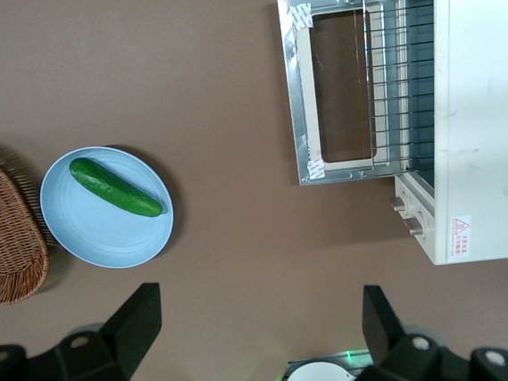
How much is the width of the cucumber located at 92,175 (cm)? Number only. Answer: 4
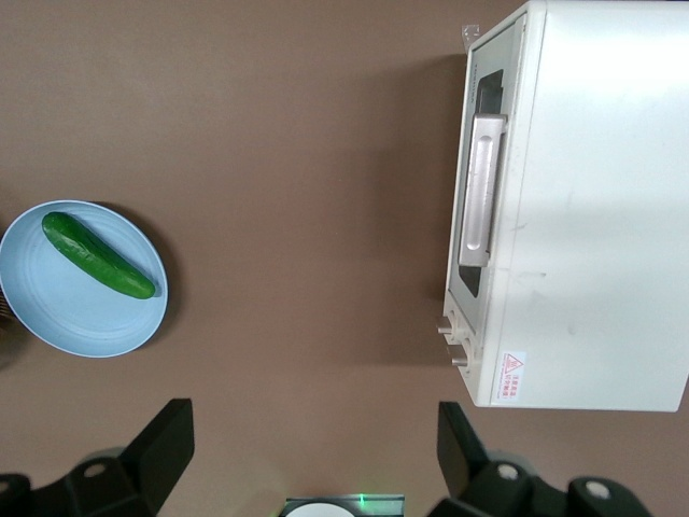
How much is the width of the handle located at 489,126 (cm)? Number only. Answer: 2
